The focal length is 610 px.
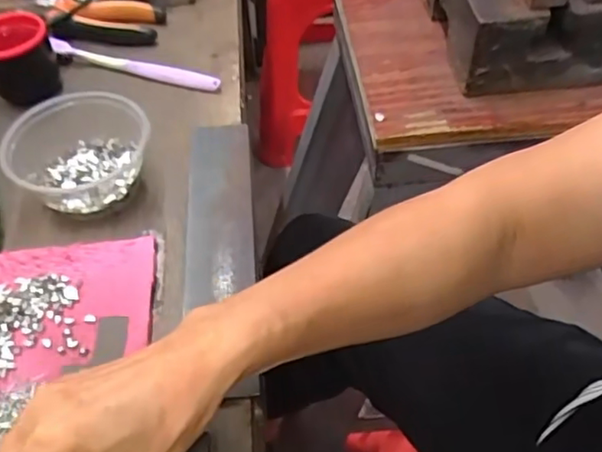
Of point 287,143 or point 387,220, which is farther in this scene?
point 287,143

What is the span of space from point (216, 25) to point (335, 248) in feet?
1.154

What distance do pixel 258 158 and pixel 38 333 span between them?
1.095m

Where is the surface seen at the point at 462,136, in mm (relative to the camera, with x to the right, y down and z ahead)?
(150, -82, 573)

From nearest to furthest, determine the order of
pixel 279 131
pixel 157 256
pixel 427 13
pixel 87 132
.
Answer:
pixel 157 256
pixel 87 132
pixel 427 13
pixel 279 131

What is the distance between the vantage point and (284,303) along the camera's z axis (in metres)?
0.316

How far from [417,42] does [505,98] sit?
0.407 ft

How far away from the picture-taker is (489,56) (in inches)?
22.05

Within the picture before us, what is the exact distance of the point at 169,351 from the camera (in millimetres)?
296

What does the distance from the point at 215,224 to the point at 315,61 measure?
1.392 metres

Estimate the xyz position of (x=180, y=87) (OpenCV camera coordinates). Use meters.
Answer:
(-0.111, -0.127, 0.561)

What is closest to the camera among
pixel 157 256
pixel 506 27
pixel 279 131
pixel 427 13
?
pixel 157 256

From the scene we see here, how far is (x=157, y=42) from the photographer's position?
60.5 centimetres

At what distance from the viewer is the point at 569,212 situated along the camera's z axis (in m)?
0.326

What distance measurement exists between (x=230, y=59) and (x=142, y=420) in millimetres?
399

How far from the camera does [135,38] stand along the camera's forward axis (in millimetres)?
606

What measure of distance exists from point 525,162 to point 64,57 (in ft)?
1.441

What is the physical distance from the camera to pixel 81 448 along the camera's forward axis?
0.262 metres

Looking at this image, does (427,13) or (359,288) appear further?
(427,13)

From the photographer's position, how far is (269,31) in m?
1.323

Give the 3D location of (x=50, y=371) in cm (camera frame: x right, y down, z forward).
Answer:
(-15.5, 9.0, 36.7)

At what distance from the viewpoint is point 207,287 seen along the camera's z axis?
1.359 feet

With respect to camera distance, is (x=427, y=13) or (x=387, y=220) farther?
(x=427, y=13)
